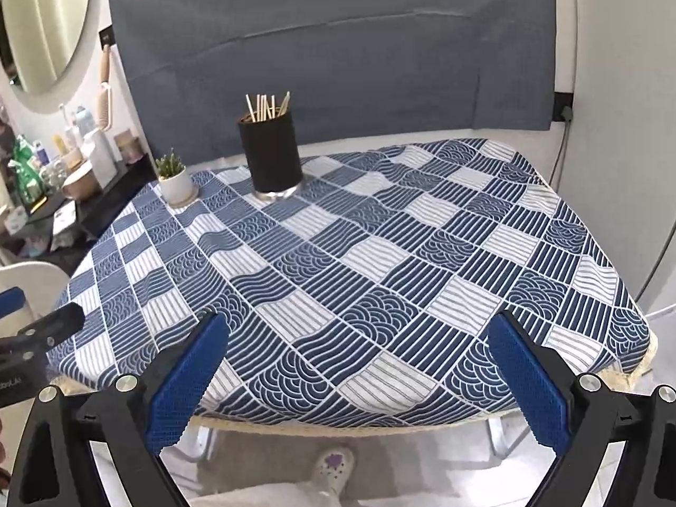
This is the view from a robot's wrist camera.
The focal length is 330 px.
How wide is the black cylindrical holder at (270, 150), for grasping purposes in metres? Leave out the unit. 0.101
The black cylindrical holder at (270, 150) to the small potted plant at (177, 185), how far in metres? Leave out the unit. 0.243
